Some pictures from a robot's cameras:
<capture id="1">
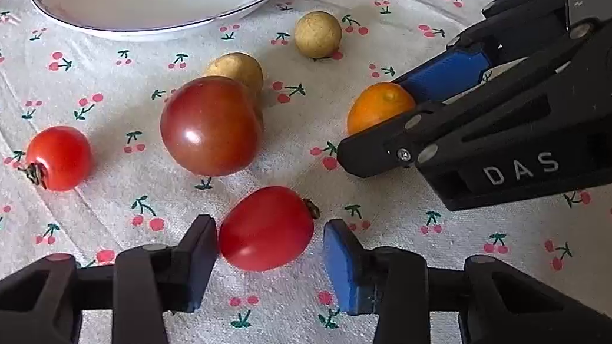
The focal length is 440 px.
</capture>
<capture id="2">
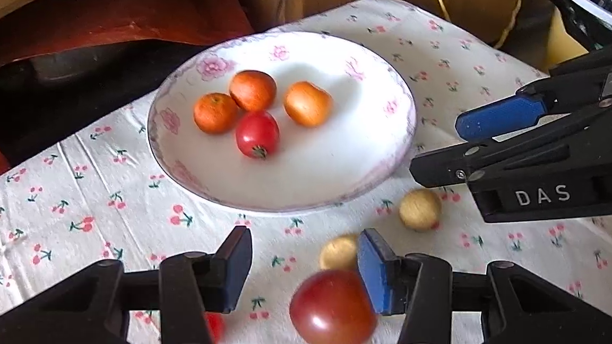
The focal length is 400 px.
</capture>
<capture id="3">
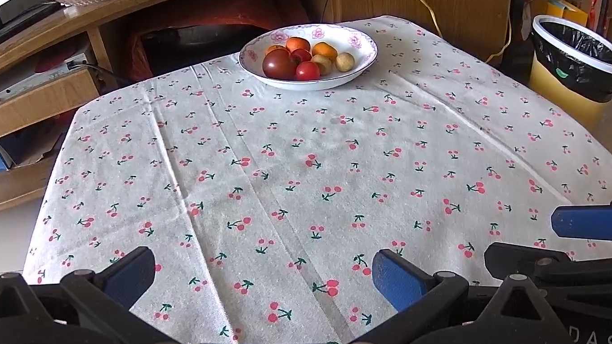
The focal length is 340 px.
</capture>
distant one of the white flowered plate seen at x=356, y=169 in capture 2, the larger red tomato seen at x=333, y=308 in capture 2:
white flowered plate
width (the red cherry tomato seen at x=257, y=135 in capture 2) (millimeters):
29
